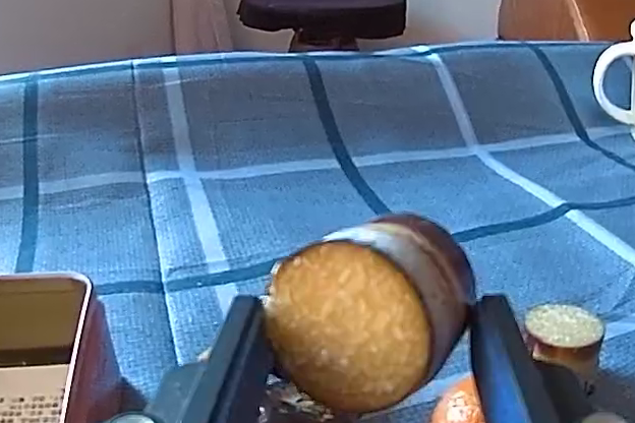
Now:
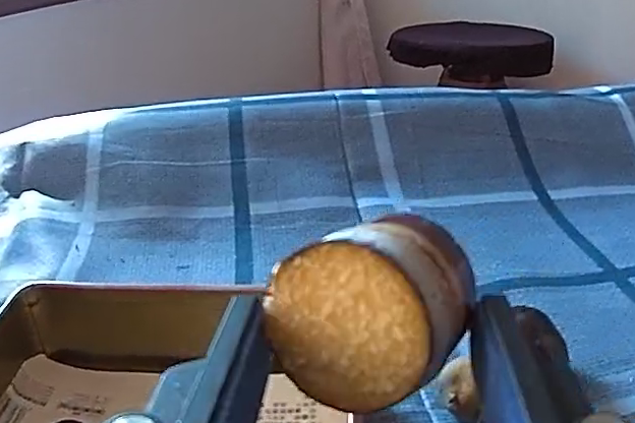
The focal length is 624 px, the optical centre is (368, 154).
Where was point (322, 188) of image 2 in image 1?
[111, 163]
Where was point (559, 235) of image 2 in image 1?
[358, 205]
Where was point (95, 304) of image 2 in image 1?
out of view
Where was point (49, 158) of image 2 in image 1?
out of view
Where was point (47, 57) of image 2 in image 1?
out of view
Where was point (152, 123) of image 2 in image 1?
out of view
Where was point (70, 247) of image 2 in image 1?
out of view
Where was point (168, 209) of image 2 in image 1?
out of view
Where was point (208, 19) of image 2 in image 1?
out of view
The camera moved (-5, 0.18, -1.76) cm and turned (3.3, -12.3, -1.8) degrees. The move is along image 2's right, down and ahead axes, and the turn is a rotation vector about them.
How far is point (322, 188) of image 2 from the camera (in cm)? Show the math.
Same point in image 1: (111, 163)
Lens distortion: too large to triangulate
Depth by eye: about 41.9 cm
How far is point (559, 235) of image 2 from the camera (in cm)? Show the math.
Same point in image 1: (358, 205)
Lens distortion: too large to triangulate
Depth by eye: about 38.8 cm
